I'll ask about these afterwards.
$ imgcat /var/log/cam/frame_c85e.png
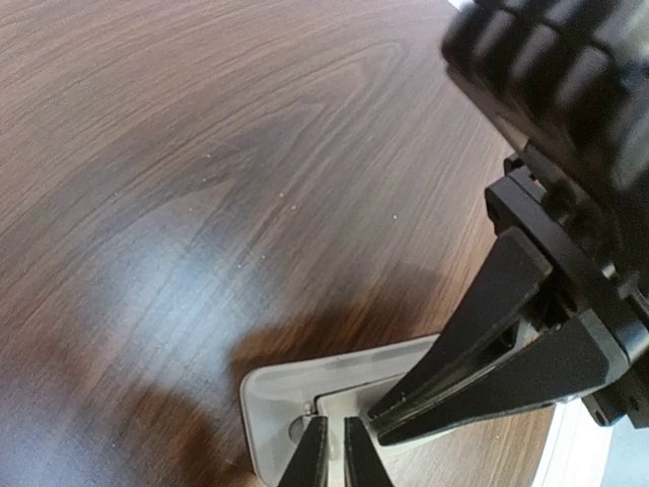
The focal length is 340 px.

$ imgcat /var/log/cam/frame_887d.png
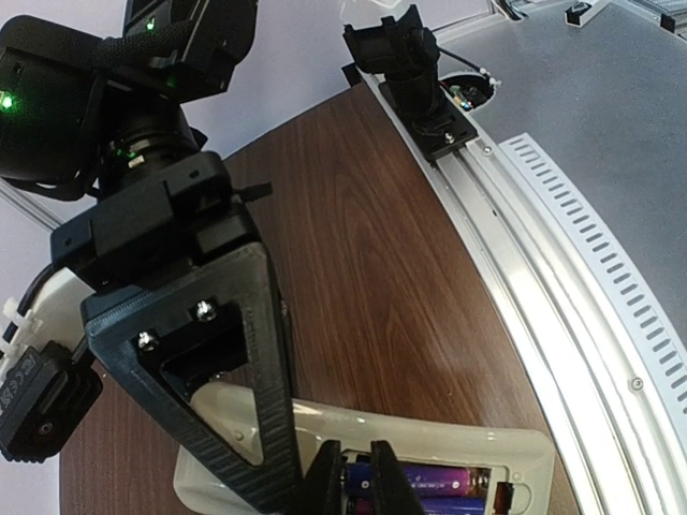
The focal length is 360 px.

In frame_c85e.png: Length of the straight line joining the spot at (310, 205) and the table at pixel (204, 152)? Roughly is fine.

6 centimetres.

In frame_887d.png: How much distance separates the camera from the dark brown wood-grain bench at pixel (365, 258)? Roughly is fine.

36 centimetres.

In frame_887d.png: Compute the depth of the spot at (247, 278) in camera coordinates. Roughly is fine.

10 centimetres.

